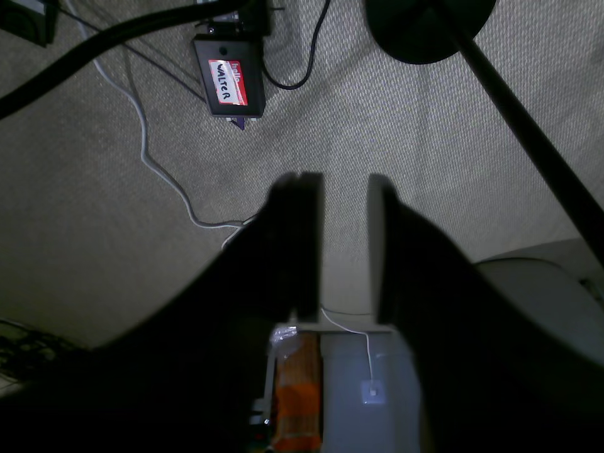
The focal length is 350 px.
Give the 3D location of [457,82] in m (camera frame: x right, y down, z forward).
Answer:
(0.311, -0.288, 0.658)

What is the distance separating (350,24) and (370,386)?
4.538 ft

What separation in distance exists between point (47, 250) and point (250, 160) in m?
0.730

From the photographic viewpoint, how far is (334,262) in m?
1.111

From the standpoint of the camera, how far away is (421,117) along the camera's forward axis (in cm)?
71.7

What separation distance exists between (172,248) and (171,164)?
335 millimetres

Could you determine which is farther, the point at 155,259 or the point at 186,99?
the point at 155,259

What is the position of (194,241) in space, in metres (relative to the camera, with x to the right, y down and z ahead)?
(-0.312, 0.044, 1.060)

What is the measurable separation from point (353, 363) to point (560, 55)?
1335 millimetres

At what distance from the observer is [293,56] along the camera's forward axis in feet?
2.111

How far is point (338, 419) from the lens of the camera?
4.664 feet

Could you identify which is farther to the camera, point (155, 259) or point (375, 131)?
point (155, 259)

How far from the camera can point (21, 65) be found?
70.0 centimetres

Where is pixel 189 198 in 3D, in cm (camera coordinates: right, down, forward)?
(-28.3, -7.1, 92.0)

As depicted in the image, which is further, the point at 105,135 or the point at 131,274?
the point at 131,274

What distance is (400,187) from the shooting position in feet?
2.840

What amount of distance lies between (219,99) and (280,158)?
0.223 metres

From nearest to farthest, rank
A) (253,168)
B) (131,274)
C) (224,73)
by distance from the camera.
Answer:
(224,73), (253,168), (131,274)

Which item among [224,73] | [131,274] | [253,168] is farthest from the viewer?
[131,274]

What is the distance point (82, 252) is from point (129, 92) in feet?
2.012

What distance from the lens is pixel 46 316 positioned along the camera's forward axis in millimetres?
1410

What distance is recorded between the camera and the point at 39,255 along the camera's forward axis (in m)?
1.128

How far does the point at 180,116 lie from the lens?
0.748 meters
